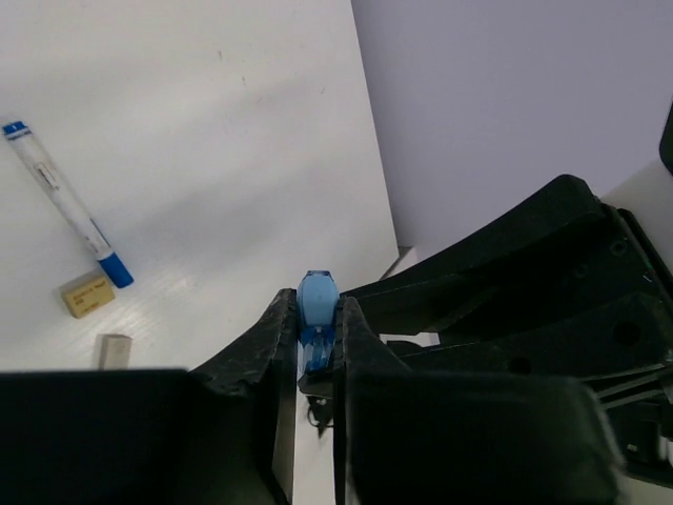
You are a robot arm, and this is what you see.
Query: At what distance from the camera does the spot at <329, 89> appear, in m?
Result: 0.59 meters
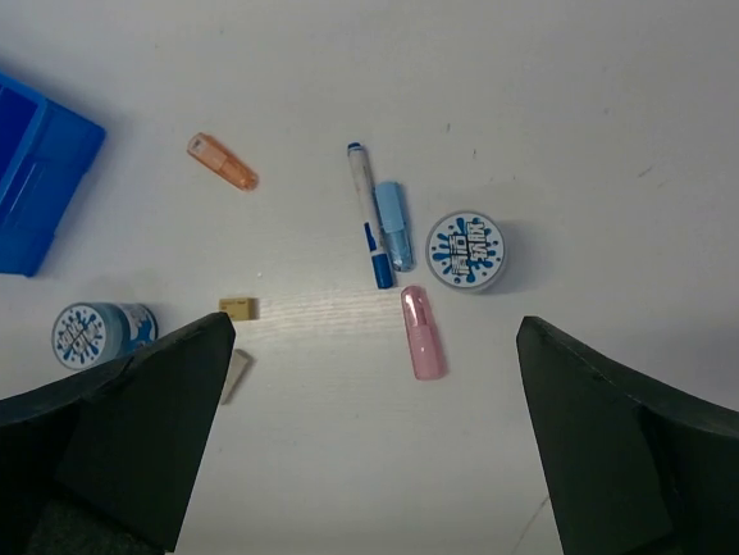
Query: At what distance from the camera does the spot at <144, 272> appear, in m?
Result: 0.55 meters
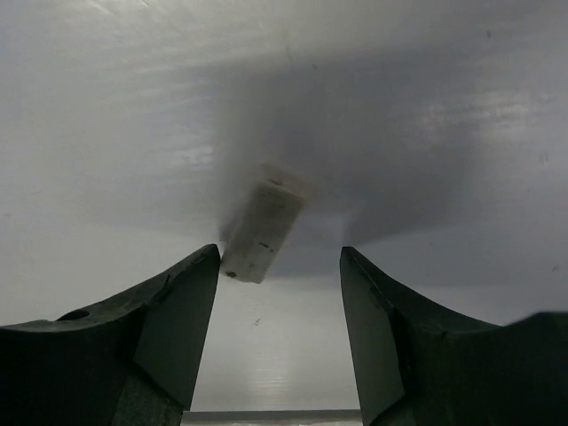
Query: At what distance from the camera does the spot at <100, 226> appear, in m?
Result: 0.16 meters
